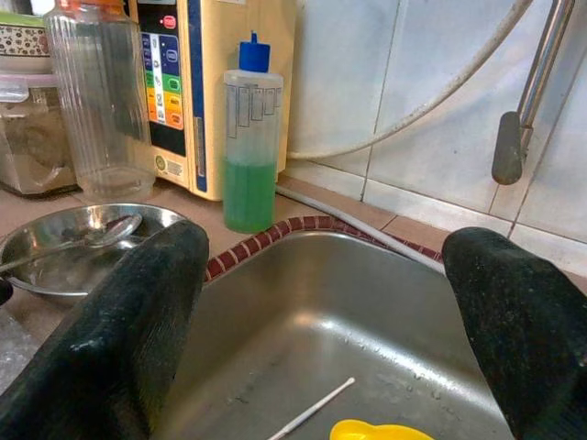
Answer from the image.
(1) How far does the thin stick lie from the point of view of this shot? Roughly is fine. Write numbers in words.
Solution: thirty-nine centimetres
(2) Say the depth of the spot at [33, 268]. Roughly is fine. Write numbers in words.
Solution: thirty-two centimetres
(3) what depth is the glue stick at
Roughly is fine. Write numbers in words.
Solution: not in frame
